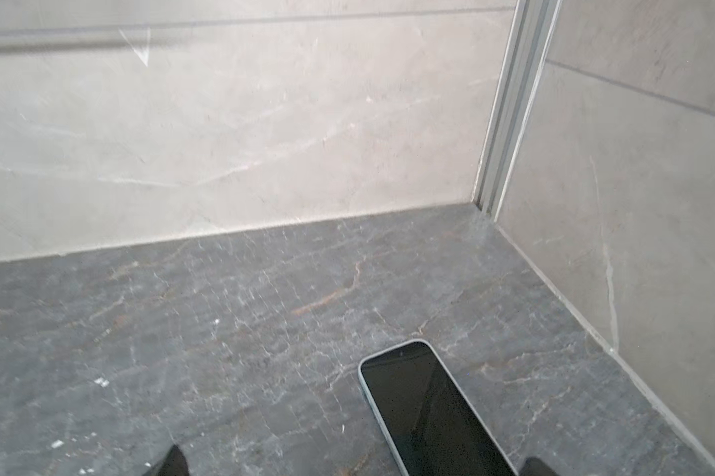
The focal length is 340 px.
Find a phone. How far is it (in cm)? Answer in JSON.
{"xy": [459, 473], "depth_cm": 24.0}
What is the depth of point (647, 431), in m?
0.265
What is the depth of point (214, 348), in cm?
33.2
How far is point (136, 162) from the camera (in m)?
0.425
